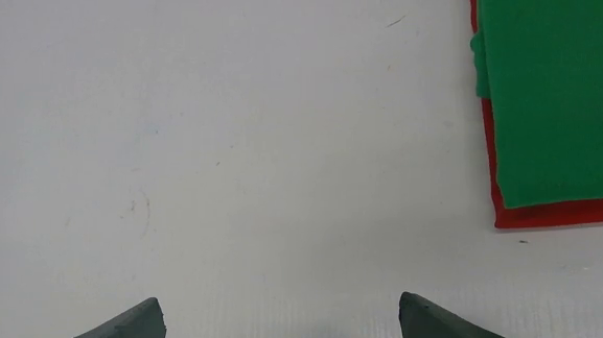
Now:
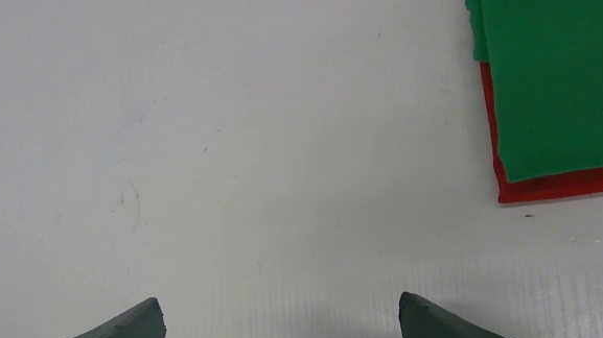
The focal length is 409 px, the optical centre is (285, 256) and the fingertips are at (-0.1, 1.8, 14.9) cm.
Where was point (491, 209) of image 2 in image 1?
[488, 233]
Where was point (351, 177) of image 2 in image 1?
[356, 200]
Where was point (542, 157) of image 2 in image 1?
[537, 186]
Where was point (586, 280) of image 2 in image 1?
[575, 304]
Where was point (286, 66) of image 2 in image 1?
[299, 90]
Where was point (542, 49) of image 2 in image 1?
[539, 91]
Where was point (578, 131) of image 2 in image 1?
[570, 165]
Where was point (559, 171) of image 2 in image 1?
[552, 200]
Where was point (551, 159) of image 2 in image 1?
[545, 188]
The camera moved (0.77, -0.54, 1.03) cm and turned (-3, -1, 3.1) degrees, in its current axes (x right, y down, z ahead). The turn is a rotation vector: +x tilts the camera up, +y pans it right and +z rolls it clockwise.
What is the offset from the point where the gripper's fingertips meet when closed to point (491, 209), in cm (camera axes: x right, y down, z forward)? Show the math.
In image 1: (488, 233)
Lens distortion: small
Without the rotation = (488, 233) rotated by (3, 1, -3.1) degrees = (496, 200)
Disparity in y = 200 − 209 = -9 px, too small to triangulate
Estimated depth ≈ 20.9 cm
Right of the camera = (x − centre x) × depth ÷ focal length = (491 − 285) × 20.9 ÷ 409 = 10.5 cm
Down from the camera = (y − centre y) × depth ÷ focal length = (209 − 256) × 20.9 ÷ 409 = -2.4 cm
Offset = (right, down, depth) − fingertips = (10.5, -2.4, 20.9) − (-0.1, 1.8, 14.9) = (10.6, -4.2, 6.0) cm
Between the fingers? no
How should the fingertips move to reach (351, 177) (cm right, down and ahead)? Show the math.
In image 1: (356, 200)
Lens distortion: small
Without the rotation = (356, 200) rotated by (3, 1, -3.1) degrees = (360, 174)
Disparity in x = 360 − 351 = 9 px, too small to triangulate
Estimated depth ≈ 24.5 cm
Right of the camera = (x − centre x) × depth ÷ focal length = (351 − 285) × 24.5 ÷ 409 = 4.0 cm
Down from the camera = (y − centre y) × depth ÷ focal length = (177 − 256) × 24.5 ÷ 409 = -4.7 cm
Offset = (right, down, depth) − fingertips = (4.0, -4.7, 24.5) − (-0.1, 1.8, 14.9) = (4.1, -6.5, 9.6) cm
Between the fingers? no
